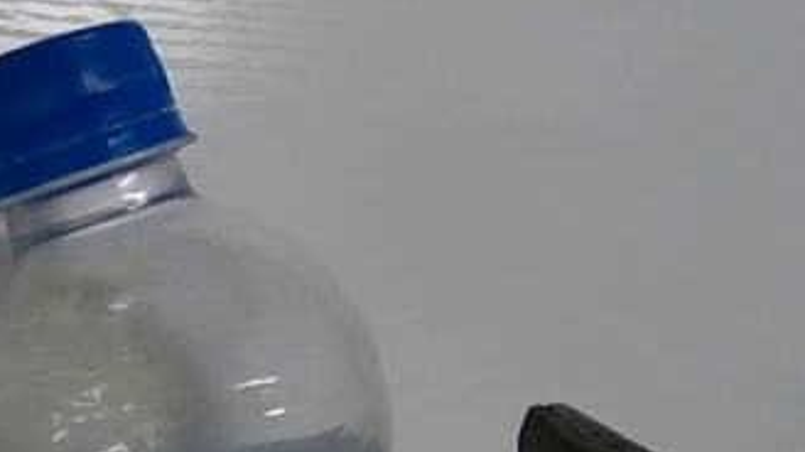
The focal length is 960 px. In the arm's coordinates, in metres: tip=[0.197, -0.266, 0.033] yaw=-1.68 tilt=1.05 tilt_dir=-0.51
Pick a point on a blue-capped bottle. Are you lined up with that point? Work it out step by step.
Blue-capped bottle: at (175, 413)
Going straight down, the gripper lands at: (234, 423)
Error right in the image ≈ -0.018 m
Error up in the image ≈ 0.003 m
Image right, in the arm's axes = (cos(yaw), sin(yaw)) = (cos(-1.68), sin(-1.68)) = (-0.109, -0.994)
Image up, in the arm's axes = (-sin(yaw), cos(yaw)) = (0.994, -0.109)
Move = error right * image right + error up * image up = -0.018 * (-0.109, -0.994) + 0.003 * (0.994, -0.109) = (0.005, 0.018) m
Goal = tip + move = (0.197, -0.266) + (0.005, 0.018) = (0.202, -0.248) m
Distance to move = sqrt(0.005^2 + 0.018^2) = 0.019 m
Lined up (within 0.02 m)? 0.019 < 0.02, so yes
